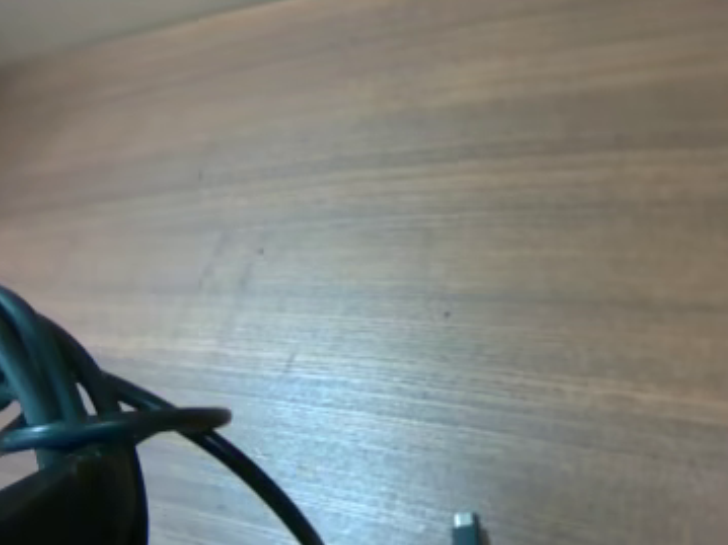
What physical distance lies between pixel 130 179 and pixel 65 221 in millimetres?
68

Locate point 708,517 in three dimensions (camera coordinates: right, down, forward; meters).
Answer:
(0.134, 0.096, 0.244)

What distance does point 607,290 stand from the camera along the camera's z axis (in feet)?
1.032

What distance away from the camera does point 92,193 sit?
613mm

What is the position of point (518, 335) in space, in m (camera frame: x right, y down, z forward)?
(0.078, 0.032, 0.327)

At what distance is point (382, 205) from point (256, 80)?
9.14 inches

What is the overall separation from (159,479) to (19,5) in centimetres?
64.0

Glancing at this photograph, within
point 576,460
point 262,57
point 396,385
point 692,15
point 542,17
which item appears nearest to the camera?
point 576,460

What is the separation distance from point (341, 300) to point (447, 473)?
129mm

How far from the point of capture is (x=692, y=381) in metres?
0.272

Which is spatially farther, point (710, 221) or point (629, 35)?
point (629, 35)

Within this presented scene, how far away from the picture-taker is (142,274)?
50.9 cm

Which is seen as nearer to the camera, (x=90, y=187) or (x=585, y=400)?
(x=585, y=400)

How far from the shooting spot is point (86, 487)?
0.090 metres

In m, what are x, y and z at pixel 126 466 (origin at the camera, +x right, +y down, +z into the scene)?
(-0.033, 0.028, 0.100)

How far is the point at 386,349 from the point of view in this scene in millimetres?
363

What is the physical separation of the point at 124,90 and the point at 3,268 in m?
0.214

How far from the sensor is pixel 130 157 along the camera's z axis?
61.5 cm

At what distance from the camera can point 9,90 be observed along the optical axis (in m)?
0.851

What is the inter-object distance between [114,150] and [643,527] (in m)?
0.554

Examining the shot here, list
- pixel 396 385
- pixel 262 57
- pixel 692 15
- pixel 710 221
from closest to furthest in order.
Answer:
1. pixel 710 221
2. pixel 396 385
3. pixel 692 15
4. pixel 262 57

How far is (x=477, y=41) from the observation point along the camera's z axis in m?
0.468

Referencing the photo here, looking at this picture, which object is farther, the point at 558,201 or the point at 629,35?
the point at 629,35
